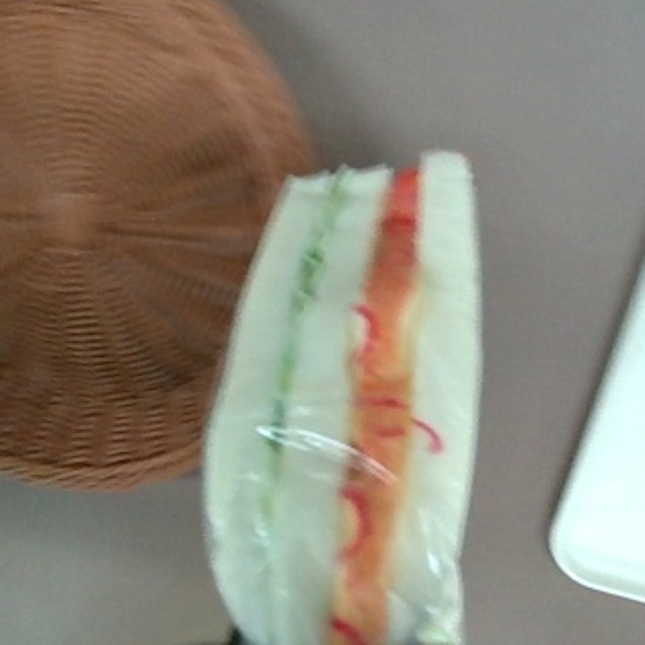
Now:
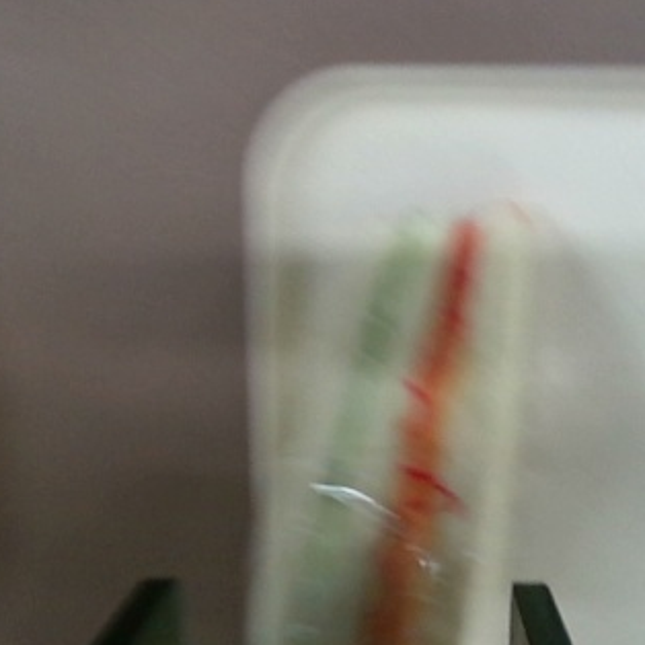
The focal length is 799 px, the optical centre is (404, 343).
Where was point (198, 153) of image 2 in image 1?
[617, 157]
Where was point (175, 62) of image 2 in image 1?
[621, 98]
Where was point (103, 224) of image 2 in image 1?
[533, 187]
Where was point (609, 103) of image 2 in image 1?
out of view
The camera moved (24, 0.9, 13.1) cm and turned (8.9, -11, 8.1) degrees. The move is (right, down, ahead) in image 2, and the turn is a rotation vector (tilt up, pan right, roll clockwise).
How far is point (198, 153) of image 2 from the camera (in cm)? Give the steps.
Same point in image 1: (617, 157)
Lens distortion: small
Without the rotation = (617, 157) rotated by (-8.9, 11, -8.1) degrees = (762, 236)
Disparity in x = 762 - 198 = 564 px
Pixels from centre = 762 - 404 = 358 px
Depth = (focal length * move right - pixels from centre * move ahead) / disparity = (799 * 24 - 358 * 13.1) / 564 = (19176 - 4689.8) / 564 = 14486.2 / 564 = 25.7 cm
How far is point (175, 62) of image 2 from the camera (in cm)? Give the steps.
Same point in image 1: (621, 98)
Lens distortion: small
Without the rotation = (621, 98) rotated by (-8.9, 11, -8.1) degrees = (754, 177)
Disparity in x = 754 - 175 = 579 px
Pixels from centre = 754 - 404 = 350 px
Depth = (focal length * move right - pixels from centre * move ahead) / disparity = (799 * 24 - 350 * 13.1) / 579 = (19176 - 4585) / 579 = 14591 / 579 = 25.2 cm
